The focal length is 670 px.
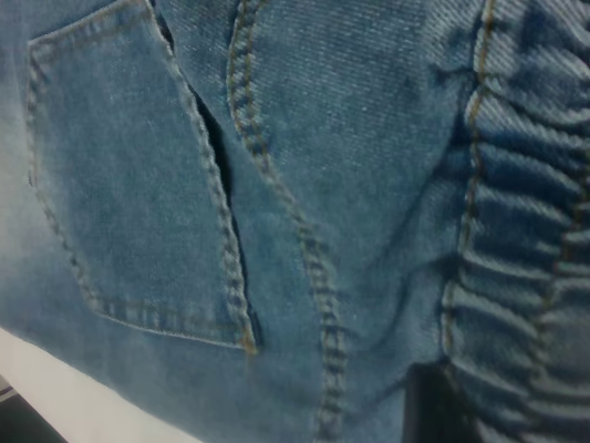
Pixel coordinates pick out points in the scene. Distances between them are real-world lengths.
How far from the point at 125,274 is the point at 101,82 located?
77 millimetres

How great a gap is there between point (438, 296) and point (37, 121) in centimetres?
20.7

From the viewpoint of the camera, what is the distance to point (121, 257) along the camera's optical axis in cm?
27.3

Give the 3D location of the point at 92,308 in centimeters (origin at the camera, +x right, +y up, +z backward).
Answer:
(-9.1, -3.9, -30.2)

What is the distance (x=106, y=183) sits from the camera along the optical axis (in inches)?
10.48

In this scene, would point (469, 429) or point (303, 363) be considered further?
point (303, 363)

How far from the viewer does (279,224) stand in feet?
0.646

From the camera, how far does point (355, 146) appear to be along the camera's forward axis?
0.516 ft

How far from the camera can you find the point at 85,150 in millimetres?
270

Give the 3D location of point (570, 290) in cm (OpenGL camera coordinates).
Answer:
(5.1, -1.3, -12.7)

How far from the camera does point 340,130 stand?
0.521 ft

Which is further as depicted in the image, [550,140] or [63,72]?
[63,72]

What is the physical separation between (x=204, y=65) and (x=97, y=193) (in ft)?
0.338

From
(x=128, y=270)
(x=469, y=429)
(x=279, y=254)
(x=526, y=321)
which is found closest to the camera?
(x=469, y=429)

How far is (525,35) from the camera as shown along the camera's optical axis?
12.6 cm

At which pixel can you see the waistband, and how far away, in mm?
[555,235], 128 mm

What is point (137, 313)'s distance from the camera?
0.900ft

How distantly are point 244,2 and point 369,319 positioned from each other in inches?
3.49
